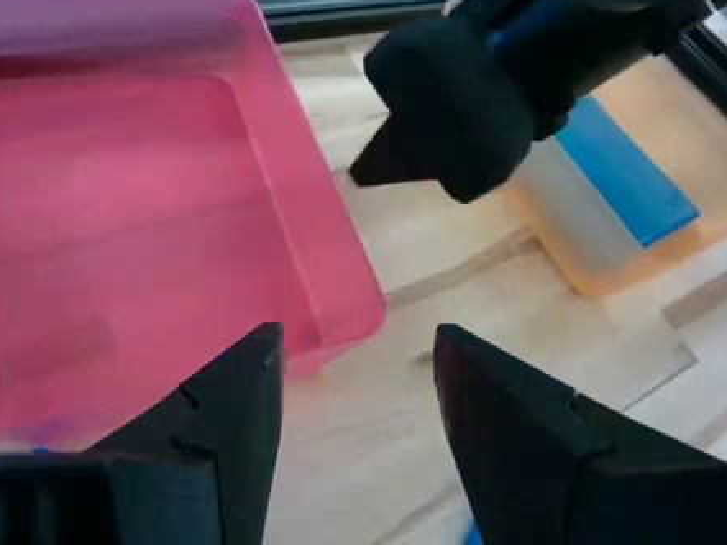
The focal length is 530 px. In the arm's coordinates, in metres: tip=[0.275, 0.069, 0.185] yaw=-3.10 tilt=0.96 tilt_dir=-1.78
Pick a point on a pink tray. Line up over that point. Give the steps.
Pink tray: at (143, 230)
Going straight down, the gripper lands at: (206, 491)
Error right in the image ≈ -0.054 m
Error up in the image ≈ 0.142 m
Image right, in the arm's axes = (cos(yaw), sin(yaw)) = (cos(-3.10), sin(-3.10)) = (-0.999, -0.042)
Image up, in the arm's axes = (-sin(yaw), cos(yaw)) = (0.042, -0.999)
Move = error right · image right + error up · image up = -0.054 · (-0.999, -0.042) + 0.142 · (0.042, -0.999) = (0.060, -0.140) m
Goal = tip + move = (0.275, 0.069) + (0.060, -0.140) = (0.335, -0.071) m
Distance to move = √(0.060² + (-0.140)²) = 0.152 m
Lined up already (within 0.02 m)? 0.152 ≥ 0.02, so no
